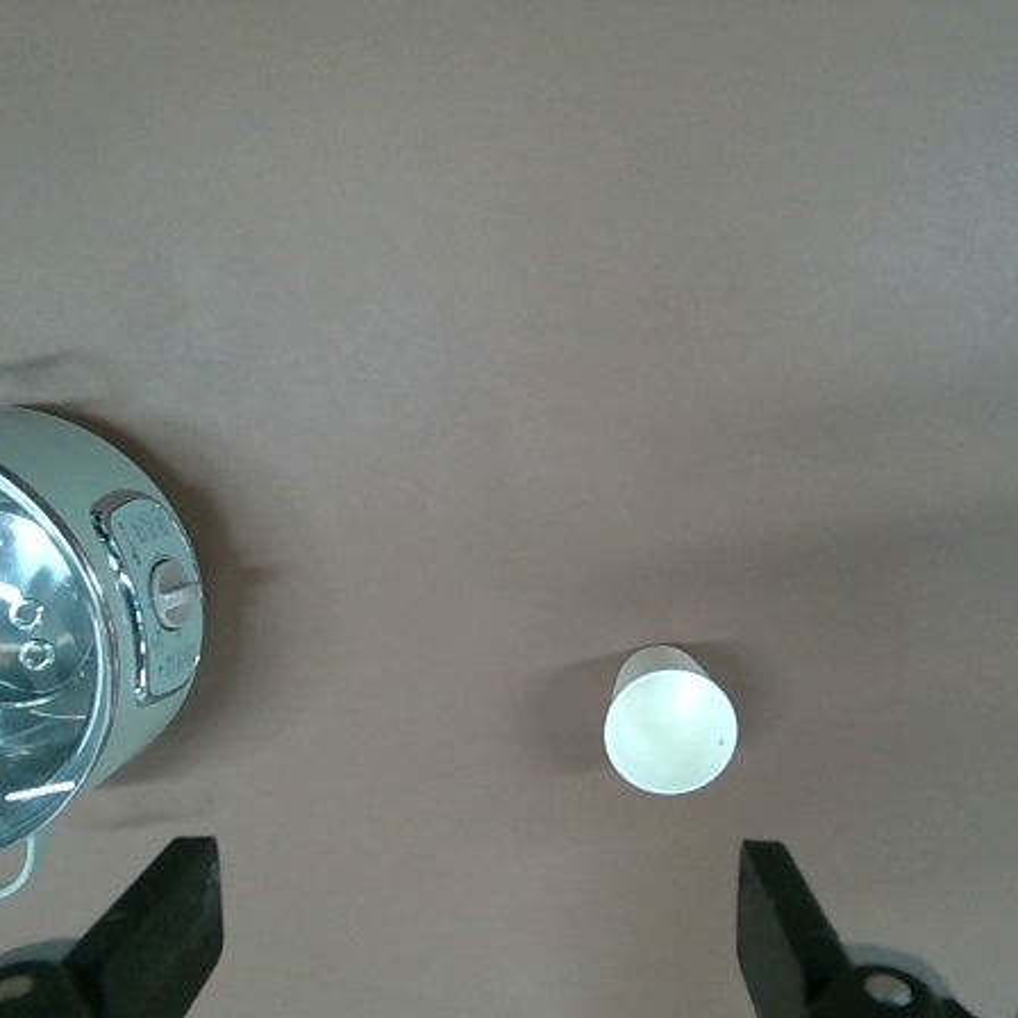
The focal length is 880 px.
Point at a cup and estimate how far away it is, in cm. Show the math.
Pixel: (671, 728)
Edge pixels: (619, 678), (717, 776)
Size in the image = sqrt((717 - 619)^2 + (776 - 678)^2) = 139 px
Actual size ≈ 8.1 cm
Distance from the camera = focal length * actual size / size in the image = 880 * 8.1 / 139 = 51.3 cm
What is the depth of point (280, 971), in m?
0.641
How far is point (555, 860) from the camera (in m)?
0.619
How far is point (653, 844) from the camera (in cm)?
61.5
